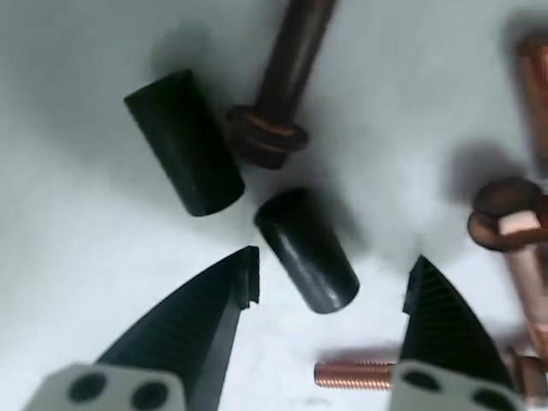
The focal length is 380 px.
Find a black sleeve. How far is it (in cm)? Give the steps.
Location: (306, 248)
Endpoints: (275, 195), (345, 306)
Size in the image = √((345 − 275)² + (306 − 195)²) = 131 px
Physical size ≈ 3.9 cm
Distance from the camera = focal length × physical size ÷ size in the image = 380 × 3.9 ÷ 131 = 11.3 cm
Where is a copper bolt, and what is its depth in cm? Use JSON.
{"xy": [279, 78], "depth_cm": 9.3}
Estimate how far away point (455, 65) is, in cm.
9.7
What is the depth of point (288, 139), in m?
0.10
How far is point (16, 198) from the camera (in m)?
0.13
